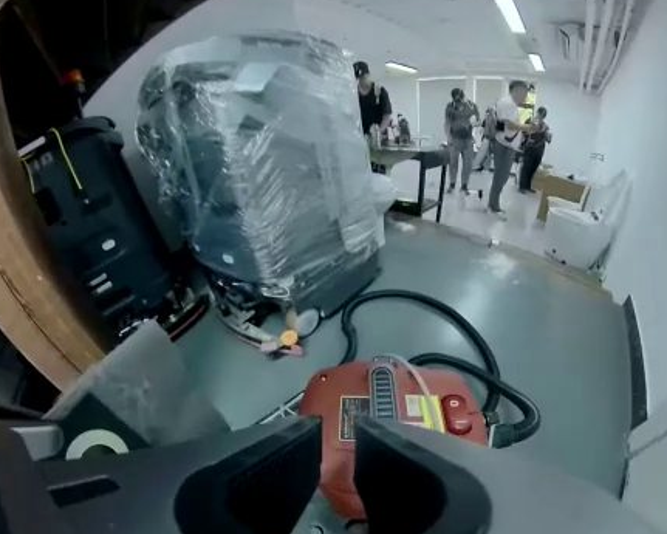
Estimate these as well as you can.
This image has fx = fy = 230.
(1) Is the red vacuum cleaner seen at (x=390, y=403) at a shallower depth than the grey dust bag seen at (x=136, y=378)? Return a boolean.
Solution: False
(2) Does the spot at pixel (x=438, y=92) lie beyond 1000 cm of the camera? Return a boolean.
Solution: False
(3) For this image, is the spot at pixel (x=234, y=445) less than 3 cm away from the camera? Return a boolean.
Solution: False
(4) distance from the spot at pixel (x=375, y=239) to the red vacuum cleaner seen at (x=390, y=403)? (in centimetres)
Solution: Approx. 90.8 cm
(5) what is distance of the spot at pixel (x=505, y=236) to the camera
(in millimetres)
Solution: Approx. 2085 mm
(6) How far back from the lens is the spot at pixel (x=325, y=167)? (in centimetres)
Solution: Approx. 73.4 cm
